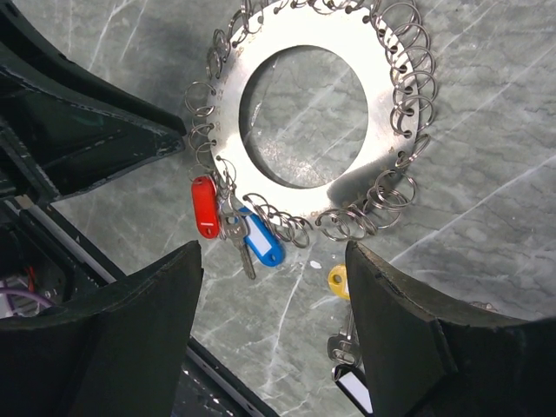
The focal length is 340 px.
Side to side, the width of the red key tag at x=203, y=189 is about 1.8 cm.
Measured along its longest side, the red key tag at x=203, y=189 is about 4.8 cm.
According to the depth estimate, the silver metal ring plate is 19.2 cm from the camera.
